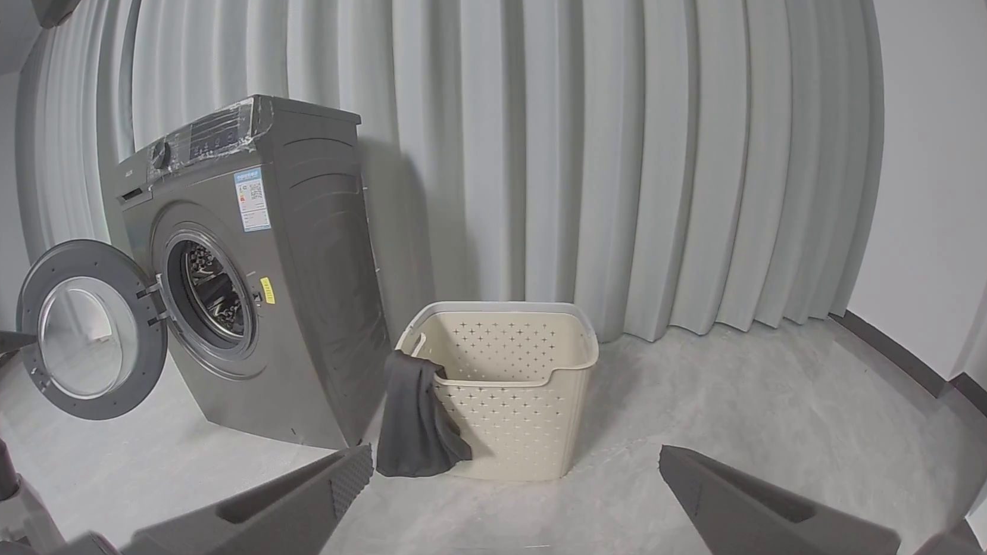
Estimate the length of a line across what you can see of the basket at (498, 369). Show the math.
Physical span ~ 42.1 cm
Edge pixels: (498, 302), (498, 480)
Span in pixels = 480 - 302 = 178 px
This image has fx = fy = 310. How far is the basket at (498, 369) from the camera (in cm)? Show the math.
Depth = focal length * physical span / span in pixels = 310 * 42.1 / 178 = 73.3 cm
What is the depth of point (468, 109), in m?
0.895
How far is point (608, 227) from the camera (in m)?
1.004
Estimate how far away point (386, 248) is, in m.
1.015
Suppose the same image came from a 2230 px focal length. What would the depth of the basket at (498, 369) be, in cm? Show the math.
Depth = focal length * physical span / span in pixels = 2230 * 42.1 / 178 = 527.4 cm
